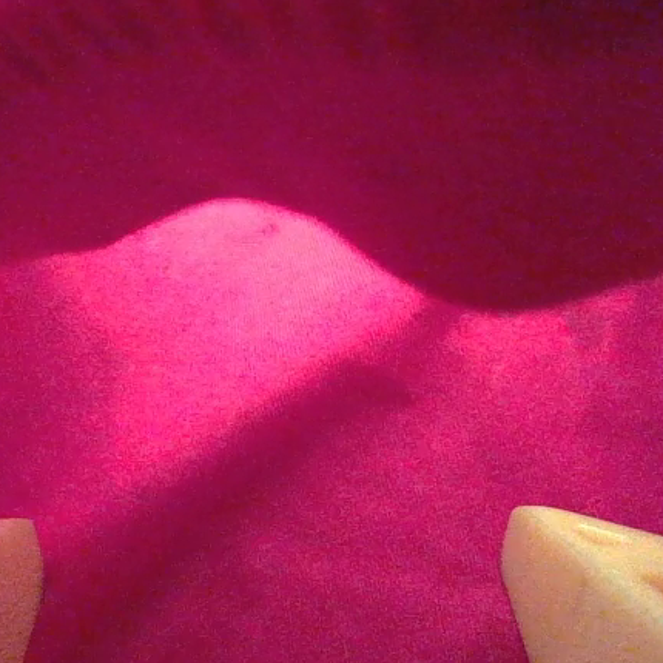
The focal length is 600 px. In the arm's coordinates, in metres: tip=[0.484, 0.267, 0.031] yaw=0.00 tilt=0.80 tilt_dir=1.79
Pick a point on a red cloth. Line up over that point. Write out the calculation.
Red cloth: at (269, 452)
Going straight down, the gripper lands at: (292, 540)
Offset right in the picture ≈ -0.004 m
Offset up in the picture ≈ 0.015 m
Picture right, in the arm's axes = (cos(yaw), sin(yaw)) = (cos(0.00), sin(0.00)) = (1.000, 0.000)
Picture up, in the arm's axes = (-sin(yaw), cos(yaw)) = (0.000, 1.000)
Move = offset right × picture right + offset up × picture up = -0.004 × (1.000, 0.000) + 0.015 × (0.000, 1.000) = (-0.004, 0.015) m
Target = tip + move = (0.484, 0.267) + (-0.004, 0.015) = (0.480, 0.282) m
Length of the move = √((-0.004)² + 0.015²) = 0.016 m
Lined up to begin with (within 0.02 m)? 0.016 < 0.02, so yes
